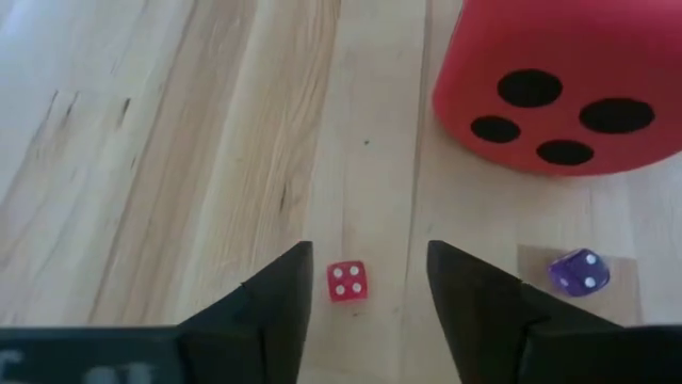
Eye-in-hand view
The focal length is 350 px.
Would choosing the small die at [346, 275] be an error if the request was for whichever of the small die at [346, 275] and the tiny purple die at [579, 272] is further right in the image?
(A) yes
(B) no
A
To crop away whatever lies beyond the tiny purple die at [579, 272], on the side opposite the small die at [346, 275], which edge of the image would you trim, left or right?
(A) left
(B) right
B
